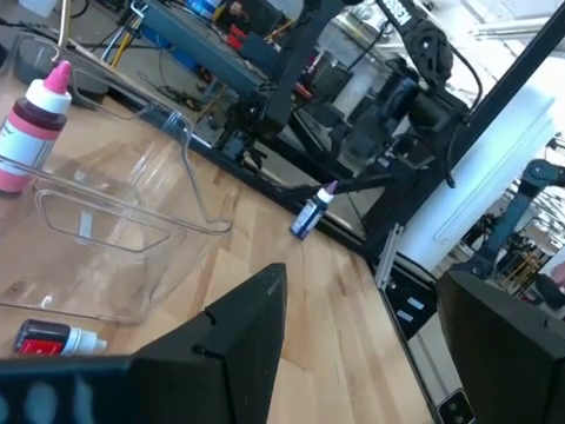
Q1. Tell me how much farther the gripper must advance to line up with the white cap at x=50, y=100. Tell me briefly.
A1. 6.6 in more.

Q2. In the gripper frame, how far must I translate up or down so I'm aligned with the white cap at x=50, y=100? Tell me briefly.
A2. Move 1.7 in up.

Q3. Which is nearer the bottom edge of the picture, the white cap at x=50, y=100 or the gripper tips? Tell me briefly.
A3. The gripper tips are nearer the bottom of the picture than the white cap at x=50, y=100.

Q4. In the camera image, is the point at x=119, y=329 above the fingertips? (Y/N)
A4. N.

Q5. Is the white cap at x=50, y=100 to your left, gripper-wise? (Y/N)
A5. Y.

